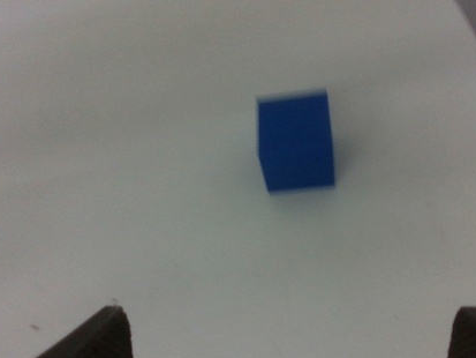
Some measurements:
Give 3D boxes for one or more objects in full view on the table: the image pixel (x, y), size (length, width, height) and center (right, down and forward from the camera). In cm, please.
blue cube: [295, 146]; [4.8, 4.7, 5.0]; [4.2, -2.2, 36.9] cm

